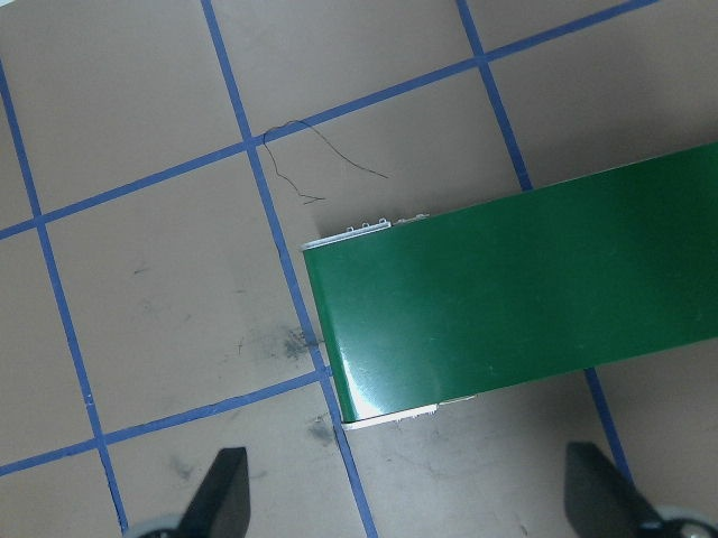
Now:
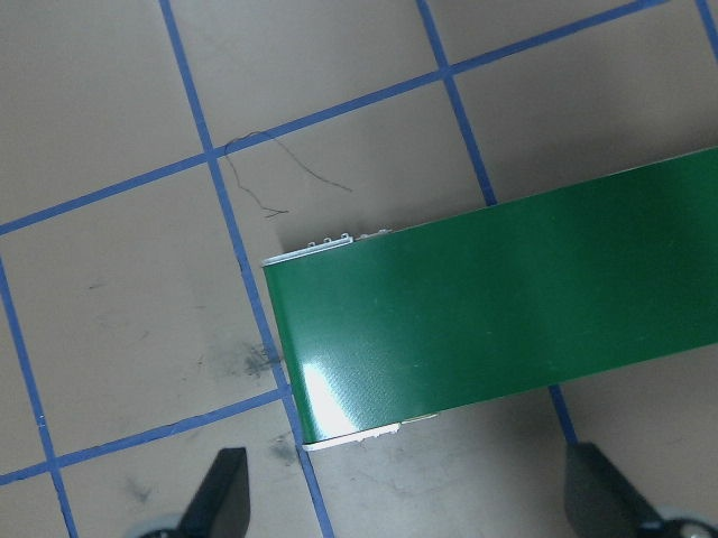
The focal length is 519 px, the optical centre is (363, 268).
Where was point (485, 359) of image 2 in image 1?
[521, 341]
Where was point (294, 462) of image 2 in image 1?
[331, 442]
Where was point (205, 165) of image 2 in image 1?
[244, 153]
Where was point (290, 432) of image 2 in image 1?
[327, 413]
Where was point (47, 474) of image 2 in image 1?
[95, 451]
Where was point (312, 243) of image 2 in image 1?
[350, 228]
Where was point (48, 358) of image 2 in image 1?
[96, 340]
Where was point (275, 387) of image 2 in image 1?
[313, 369]
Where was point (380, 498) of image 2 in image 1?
[415, 478]
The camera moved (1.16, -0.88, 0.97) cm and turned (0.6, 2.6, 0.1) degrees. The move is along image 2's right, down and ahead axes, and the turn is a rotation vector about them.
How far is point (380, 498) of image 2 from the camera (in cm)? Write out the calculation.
Match in image 1: (415, 478)
Lens distortion: small
With the camera's turn undone = (415, 478) rotated by (-0.6, -2.6, -0.1) degrees = (392, 484)
Shift in y = 484 - 498 = -14 px
Pixels from centre = 484 - 268 = 216 px
Depth = (focal length * move down - pixels from centre * move ahead) / shift = (519 * (-0.88) - 216 * 0.97) / (-14) = (-456.72 - 209.52) / (-14) = -666.24 / (-14) = 47.6 cm
